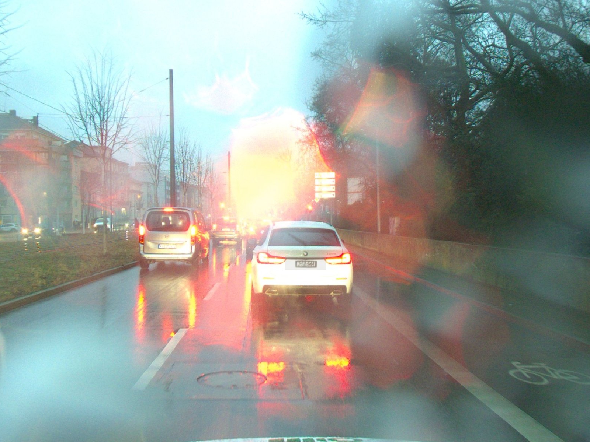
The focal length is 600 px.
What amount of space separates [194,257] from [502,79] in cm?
961

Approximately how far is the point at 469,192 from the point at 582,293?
10855mm

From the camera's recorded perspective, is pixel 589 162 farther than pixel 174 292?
No

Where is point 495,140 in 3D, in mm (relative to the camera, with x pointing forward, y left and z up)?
(15771, -5281, 2033)

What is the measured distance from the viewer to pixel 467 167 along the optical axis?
1655cm

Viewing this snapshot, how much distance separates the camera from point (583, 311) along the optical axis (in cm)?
927

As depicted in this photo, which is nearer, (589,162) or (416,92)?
(589,162)

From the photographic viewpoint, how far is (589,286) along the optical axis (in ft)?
29.7

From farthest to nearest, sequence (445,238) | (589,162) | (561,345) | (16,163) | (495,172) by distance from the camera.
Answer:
(16,163)
(445,238)
(495,172)
(589,162)
(561,345)

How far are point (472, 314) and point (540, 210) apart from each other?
9.38 feet

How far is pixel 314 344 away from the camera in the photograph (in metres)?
9.81

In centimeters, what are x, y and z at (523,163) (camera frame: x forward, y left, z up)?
(1424, -542, 131)

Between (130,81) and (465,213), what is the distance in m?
12.3

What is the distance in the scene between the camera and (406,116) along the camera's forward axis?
26.1m

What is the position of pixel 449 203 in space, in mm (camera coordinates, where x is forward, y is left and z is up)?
(19442, -5014, 554)

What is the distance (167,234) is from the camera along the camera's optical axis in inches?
678

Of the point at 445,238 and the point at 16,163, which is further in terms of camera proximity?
the point at 16,163

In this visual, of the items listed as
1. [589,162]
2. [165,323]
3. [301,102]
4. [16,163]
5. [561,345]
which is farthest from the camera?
[301,102]

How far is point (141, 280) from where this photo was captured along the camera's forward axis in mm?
17140

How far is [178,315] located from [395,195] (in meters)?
12.4

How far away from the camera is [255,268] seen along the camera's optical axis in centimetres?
995

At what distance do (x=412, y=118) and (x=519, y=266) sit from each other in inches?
634

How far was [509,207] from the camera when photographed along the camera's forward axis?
15301mm
